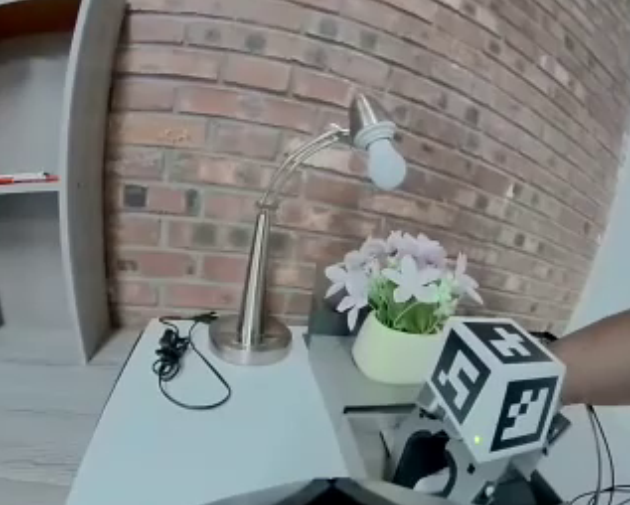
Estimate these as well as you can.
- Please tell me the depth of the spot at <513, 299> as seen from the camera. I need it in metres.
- 0.780 metres.
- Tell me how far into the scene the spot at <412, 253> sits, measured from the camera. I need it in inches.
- 14.7 inches.
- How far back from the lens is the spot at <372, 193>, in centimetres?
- 61.2 centimetres.
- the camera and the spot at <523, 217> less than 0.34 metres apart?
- No.
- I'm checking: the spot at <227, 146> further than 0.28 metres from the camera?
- Yes.
